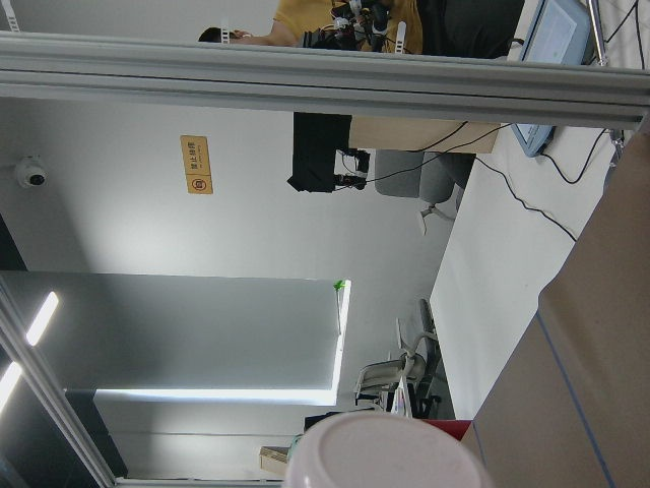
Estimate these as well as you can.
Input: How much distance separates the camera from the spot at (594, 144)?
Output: ~32.7 inches.
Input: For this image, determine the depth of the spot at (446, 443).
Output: ~5.5 inches.
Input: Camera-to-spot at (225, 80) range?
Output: ~19.3 inches.
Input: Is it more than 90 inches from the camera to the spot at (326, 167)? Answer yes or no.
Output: No.
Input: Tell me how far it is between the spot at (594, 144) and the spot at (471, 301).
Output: ~26.2 inches.
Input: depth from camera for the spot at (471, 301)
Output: ~55.0 inches.
